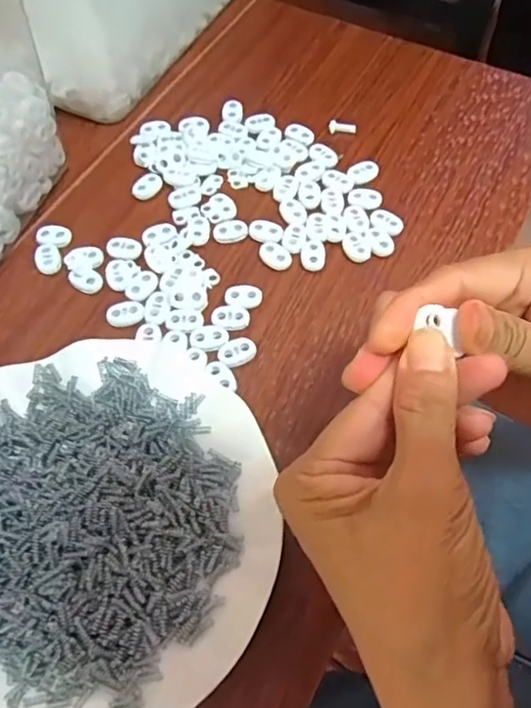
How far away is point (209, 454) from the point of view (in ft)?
0.924

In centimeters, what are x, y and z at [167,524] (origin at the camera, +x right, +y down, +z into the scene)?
(-4.6, 8.1, 26.3)

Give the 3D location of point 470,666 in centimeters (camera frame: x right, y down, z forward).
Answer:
(5.9, 9.1, 15.8)

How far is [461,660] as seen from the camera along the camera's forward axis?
15.8 cm

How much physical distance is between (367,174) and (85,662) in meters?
0.332

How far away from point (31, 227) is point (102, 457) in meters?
0.184

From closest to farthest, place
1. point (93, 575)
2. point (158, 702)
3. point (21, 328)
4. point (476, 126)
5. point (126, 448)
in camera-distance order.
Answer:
point (158, 702) < point (93, 575) < point (126, 448) < point (21, 328) < point (476, 126)

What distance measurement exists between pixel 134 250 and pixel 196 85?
168 millimetres

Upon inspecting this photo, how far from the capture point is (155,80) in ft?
1.435

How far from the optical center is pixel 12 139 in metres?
0.343

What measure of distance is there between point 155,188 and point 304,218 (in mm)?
108

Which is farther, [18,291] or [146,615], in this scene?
[18,291]

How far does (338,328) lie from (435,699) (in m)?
0.213

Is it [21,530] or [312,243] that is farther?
[312,243]

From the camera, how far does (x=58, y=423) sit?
28.7cm

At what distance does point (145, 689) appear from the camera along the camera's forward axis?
22.9cm

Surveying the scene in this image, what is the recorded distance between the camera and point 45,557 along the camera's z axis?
25.5 centimetres

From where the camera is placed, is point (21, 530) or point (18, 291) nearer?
point (21, 530)

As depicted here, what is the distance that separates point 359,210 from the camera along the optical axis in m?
0.370

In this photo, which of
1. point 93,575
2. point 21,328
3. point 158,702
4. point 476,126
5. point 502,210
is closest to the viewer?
point 158,702

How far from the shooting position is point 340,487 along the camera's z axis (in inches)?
7.41

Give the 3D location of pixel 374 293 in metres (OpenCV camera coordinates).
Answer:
(0.068, -0.038, 0.346)
